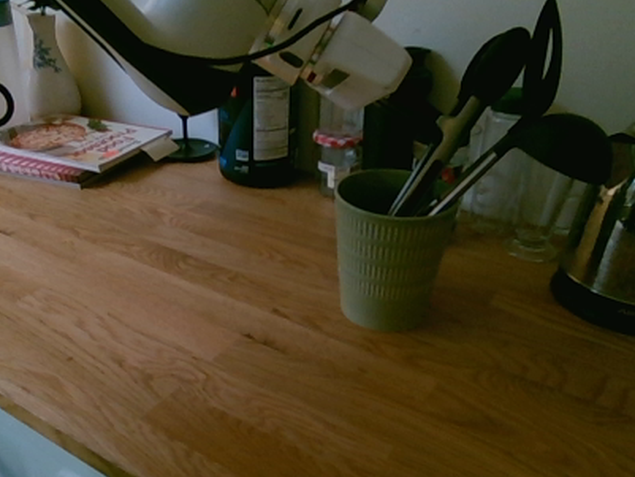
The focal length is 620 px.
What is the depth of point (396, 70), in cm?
54.2
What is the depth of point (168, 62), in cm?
49.5
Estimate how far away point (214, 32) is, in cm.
50.0
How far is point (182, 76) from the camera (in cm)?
50.2
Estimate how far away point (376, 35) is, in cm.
53.7
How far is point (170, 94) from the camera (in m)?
0.513
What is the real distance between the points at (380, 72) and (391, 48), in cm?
2.2
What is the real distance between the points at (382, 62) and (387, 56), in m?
0.007
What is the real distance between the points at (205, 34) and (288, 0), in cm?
12.9
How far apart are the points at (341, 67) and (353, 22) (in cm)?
3.8
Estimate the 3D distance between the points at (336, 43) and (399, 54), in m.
0.056
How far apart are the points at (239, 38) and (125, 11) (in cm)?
10.0
